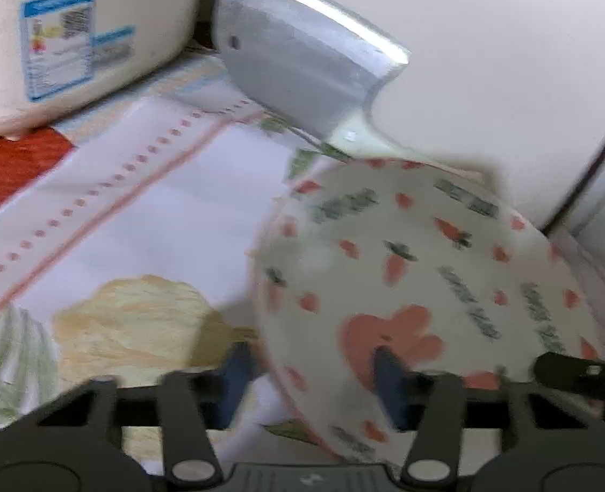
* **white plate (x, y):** column 412, row 263
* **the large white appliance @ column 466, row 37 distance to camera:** 22.1 centimetres
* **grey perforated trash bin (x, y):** No grey perforated trash bin in view
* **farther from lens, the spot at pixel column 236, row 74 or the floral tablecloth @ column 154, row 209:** The spot at pixel column 236, row 74
